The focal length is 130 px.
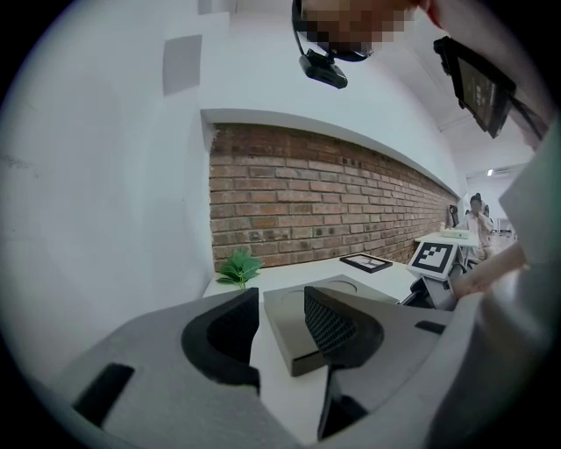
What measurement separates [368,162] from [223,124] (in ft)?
3.010

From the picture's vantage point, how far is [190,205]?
1.211 feet

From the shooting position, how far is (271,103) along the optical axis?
0.430 meters

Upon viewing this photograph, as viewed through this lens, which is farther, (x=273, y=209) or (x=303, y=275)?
(x=273, y=209)

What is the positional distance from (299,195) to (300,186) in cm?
4.5

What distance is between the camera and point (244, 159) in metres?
0.559

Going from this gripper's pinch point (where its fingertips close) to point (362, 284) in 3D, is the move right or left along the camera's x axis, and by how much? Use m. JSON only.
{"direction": "right", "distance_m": 0.198}

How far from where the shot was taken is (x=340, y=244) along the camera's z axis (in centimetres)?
69.3

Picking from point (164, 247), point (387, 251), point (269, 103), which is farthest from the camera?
point (387, 251)

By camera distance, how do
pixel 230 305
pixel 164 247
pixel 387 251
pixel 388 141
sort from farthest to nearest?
pixel 387 251
pixel 388 141
pixel 164 247
pixel 230 305

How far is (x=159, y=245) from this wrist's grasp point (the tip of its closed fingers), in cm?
29.6

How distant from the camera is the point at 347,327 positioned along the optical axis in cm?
5.0

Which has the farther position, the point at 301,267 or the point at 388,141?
the point at 388,141

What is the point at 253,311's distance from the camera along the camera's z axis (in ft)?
0.285

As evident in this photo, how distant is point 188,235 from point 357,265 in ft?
2.125

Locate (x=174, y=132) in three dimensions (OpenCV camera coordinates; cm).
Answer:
(-28.4, -24.6, 25.5)

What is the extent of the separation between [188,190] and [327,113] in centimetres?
67.6

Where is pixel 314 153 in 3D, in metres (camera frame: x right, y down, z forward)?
(0.183, -0.385, 0.651)

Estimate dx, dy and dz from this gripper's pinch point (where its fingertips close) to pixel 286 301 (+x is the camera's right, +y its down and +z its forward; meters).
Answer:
(0.004, 0.109, 0.144)

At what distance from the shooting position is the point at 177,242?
0.961 ft

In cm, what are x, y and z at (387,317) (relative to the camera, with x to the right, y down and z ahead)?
(5.2, 4.5, 4.5)

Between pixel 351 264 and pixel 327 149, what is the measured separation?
2.058ft

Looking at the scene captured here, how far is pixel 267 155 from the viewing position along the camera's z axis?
0.587 meters

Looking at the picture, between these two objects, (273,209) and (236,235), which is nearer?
(236,235)

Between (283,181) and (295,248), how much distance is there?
324 mm

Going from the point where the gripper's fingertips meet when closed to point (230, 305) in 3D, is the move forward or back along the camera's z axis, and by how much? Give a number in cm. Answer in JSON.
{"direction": "back", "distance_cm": 4.3}

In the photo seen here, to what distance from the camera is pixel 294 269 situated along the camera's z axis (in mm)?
553
